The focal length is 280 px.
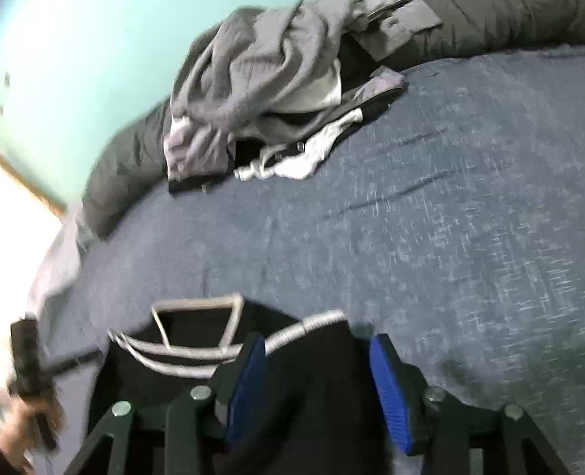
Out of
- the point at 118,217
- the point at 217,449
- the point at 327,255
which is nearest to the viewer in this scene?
the point at 217,449

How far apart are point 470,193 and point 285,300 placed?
0.681ft

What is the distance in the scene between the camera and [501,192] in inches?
7.91

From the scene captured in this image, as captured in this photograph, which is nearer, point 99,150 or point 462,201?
point 462,201

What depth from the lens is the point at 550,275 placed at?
13.6cm

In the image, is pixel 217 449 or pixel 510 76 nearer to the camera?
pixel 217 449

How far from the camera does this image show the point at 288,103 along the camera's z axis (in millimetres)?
379

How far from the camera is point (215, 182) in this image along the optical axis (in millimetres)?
533

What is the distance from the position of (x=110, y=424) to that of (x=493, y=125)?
0.406m

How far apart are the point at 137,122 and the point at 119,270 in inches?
20.68

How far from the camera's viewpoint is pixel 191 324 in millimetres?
304

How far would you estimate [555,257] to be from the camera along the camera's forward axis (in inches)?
5.50

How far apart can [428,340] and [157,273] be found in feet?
1.448

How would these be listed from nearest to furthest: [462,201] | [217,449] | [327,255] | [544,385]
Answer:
[217,449], [544,385], [462,201], [327,255]

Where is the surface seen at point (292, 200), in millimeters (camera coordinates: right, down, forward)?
(-1, -49, 364)

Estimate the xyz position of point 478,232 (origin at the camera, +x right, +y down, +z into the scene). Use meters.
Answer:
(0.154, -0.008, 0.194)

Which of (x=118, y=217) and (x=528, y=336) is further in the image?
(x=118, y=217)

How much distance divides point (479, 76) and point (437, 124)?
0.570ft

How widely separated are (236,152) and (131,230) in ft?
1.531

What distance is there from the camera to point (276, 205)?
14.77 inches

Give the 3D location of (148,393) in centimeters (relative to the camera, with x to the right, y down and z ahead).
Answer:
(-17.9, 17.8, 26.1)

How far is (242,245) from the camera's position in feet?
1.180

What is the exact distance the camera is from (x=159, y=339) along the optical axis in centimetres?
31.0
